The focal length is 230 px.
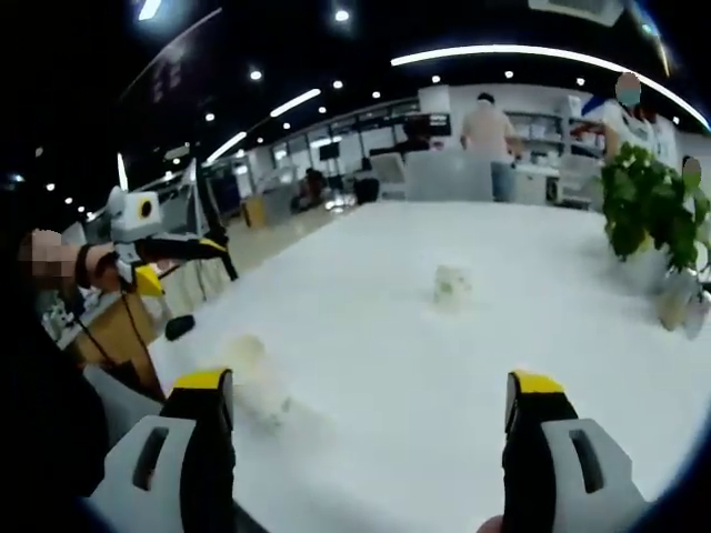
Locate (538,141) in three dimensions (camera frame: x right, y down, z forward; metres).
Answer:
(3.318, -2.516, 3.179)

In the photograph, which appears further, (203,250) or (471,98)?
(471,98)

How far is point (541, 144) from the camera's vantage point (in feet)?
10.40

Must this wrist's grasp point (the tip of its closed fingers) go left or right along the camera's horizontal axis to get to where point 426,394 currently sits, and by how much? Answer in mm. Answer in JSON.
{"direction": "right", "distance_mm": 57}

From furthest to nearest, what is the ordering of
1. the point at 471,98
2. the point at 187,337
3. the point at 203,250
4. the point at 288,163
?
the point at 288,163 > the point at 471,98 > the point at 187,337 > the point at 203,250

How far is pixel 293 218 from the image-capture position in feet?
16.19

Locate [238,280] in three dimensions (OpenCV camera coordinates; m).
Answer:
(-0.404, 0.031, 0.658)

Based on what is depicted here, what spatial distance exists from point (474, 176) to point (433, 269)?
73.2cm

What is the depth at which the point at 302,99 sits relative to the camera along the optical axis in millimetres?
3594

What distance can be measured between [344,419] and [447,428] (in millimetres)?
115

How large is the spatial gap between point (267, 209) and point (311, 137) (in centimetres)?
213.6

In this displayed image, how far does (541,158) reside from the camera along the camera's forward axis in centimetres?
329.0

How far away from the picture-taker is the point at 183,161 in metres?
3.95

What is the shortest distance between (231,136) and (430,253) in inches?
237.28

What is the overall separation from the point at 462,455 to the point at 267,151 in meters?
6.22

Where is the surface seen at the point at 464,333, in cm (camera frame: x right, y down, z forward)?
(14.3, 9.3, 32.0)

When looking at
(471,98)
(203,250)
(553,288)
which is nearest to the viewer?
(203,250)

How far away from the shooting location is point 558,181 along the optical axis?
1780mm

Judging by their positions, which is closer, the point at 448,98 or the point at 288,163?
the point at 448,98

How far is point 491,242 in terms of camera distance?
57.3 cm

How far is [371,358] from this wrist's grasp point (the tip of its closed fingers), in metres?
0.20

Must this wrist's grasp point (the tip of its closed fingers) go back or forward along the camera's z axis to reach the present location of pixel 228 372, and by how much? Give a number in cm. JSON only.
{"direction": "back", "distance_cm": 3.3}

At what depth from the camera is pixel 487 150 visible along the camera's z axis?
74.27 inches

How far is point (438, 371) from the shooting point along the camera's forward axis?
271mm

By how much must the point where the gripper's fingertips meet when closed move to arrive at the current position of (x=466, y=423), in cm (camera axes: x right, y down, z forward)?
(9.4, 10.8, 7.0)

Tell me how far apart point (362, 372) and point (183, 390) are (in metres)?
0.26
